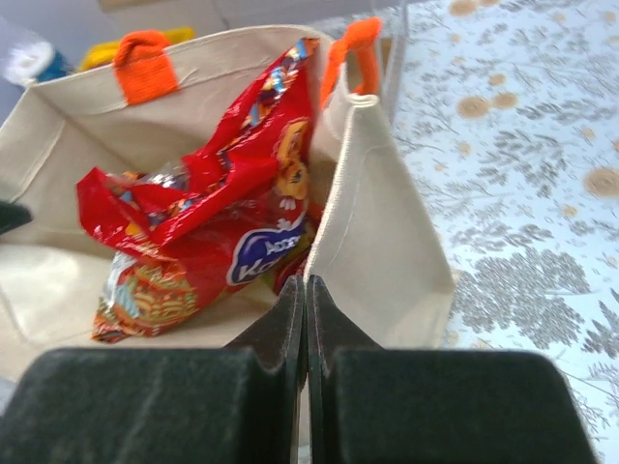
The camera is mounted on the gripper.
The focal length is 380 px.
Input: Work out which of the surface at column 162, row 84 and the surface at column 318, row 241 is closer to the camera.
Output: The surface at column 318, row 241.
Input: I need to know which is nearer the camera, the surface at column 205, row 170 or the surface at column 339, row 35.
Output: The nearer one is the surface at column 205, row 170.
Input: Is the surface at column 493, row 303 less than 20 centimetres away from where the picture was taken?
Output: no
Input: How far do you reckon the surface at column 109, row 82 is from the surface at column 162, row 84?
Output: approx 3.4 centimetres
Input: Which object lies further away from the lens, the surface at column 109, row 82 or the surface at column 531, row 122?
Output: I think the surface at column 531, row 122.
